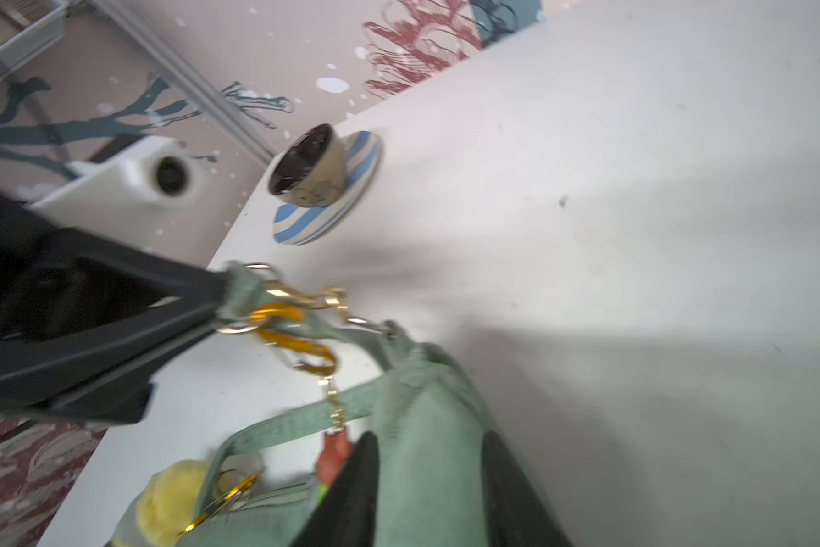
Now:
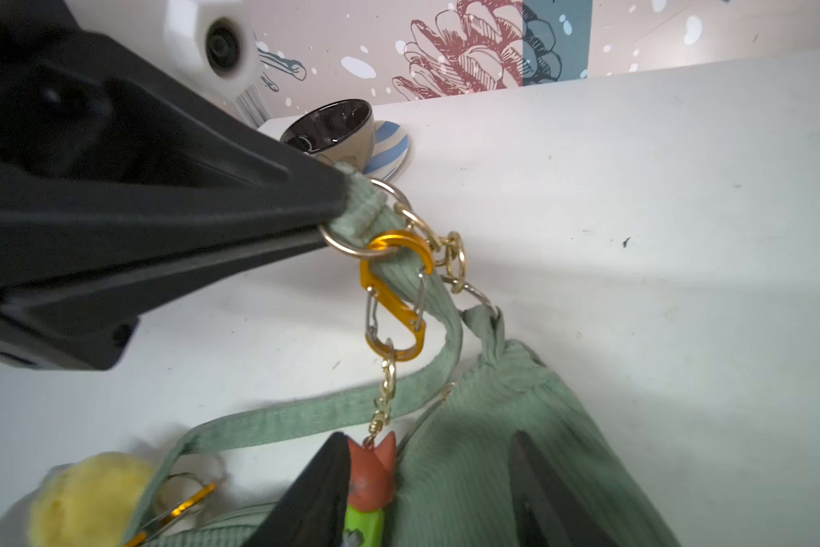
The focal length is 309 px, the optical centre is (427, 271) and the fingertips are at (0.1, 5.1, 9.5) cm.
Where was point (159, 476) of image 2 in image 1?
[209, 474]
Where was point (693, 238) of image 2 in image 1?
[629, 179]
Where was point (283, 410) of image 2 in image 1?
[294, 415]
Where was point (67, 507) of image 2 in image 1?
[157, 502]
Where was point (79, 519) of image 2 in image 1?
[165, 508]
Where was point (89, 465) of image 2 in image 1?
[168, 472]
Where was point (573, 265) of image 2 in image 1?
[514, 239]
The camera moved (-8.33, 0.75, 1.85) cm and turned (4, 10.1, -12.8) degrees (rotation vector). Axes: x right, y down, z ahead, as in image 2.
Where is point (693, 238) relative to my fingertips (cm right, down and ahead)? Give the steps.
Match in image 1: (629, 179)
Lens distortion: small
Without the rotation = (629, 179) rotated by (-4, -10.1, 12.8) degrees = (568, 245)
Parallax in x = 568 - 693 = -125 px
Pixels from centre = 568 - 427 = 141 px
Depth = (focal length · move right - pixels from centre · move ahead) / parallax = (309 · (-8.33) - 141 · 1.85) / (-125) = (-2573.97 - 260.85) / (-125) = -2834.82 / (-125) = 22.7 cm
Right of the camera ≈ 19.6 cm
Down from the camera ≈ -2.2 cm
From the fingertips = (right, down, depth) - fingertips = (19.6, -2.2, 22.7) - (0.1, 5.1, 9.5) = (19.5, -7.3, 13.2) cm
Between the fingers? no
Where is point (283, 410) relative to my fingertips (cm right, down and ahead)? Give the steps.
Match in image 1: (294, 415)
Lens distortion: small
Without the rotation = (294, 415) rotated by (-4, -10.1, 12.8) degrees = (180, 415)
Parallax in x = 180 - 283 = -103 px
Pixels from centre = 180 - 427 = -247 px
Depth = (focal length · move right - pixels from centre · move ahead) / parallax = (309 · (-8.33) - (-247) · 1.85) / (-103) = (-2573.97 - (-456.95)) / (-103) = -2117.02 / (-103) = 20.6 cm
Right of the camera ≈ -9.6 cm
Down from the camera ≈ 8.6 cm
From the fingertips = (right, down, depth) - fingertips = (-9.6, 8.6, 20.6) - (0.1, 5.1, 9.5) = (-9.7, 3.5, 11.1) cm
Between the fingers? no
